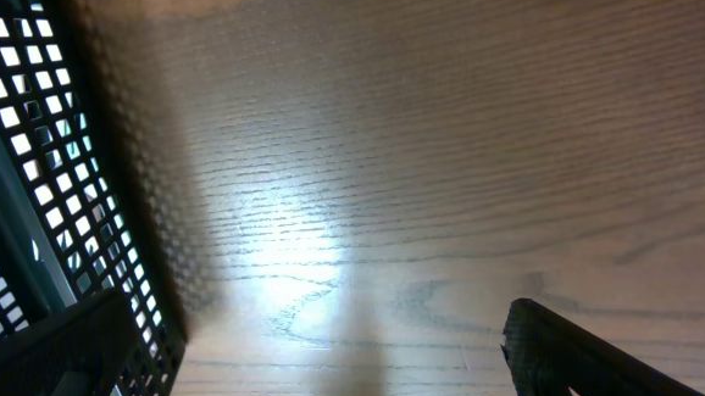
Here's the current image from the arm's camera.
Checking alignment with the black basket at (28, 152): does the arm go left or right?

Left.

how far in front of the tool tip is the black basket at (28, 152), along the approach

About 3.6 inches.

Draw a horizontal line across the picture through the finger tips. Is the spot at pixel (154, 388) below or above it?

Below.

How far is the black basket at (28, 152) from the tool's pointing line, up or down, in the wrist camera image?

0.4 inches up.

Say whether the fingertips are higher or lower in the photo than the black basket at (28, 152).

Lower.

